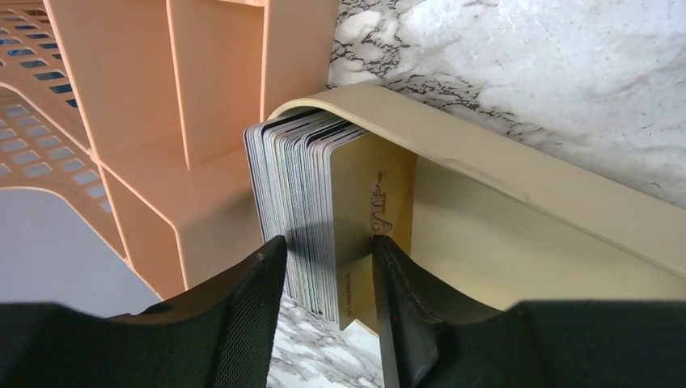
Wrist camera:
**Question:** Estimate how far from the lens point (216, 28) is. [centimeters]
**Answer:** 14.1 cm

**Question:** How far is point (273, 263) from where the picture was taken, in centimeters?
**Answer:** 11.6 cm

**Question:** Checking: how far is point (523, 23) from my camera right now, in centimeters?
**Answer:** 11.6 cm

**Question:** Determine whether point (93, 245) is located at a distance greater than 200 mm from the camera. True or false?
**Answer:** True

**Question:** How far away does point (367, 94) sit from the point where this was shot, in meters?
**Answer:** 0.140 m

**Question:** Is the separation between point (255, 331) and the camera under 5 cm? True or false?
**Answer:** False

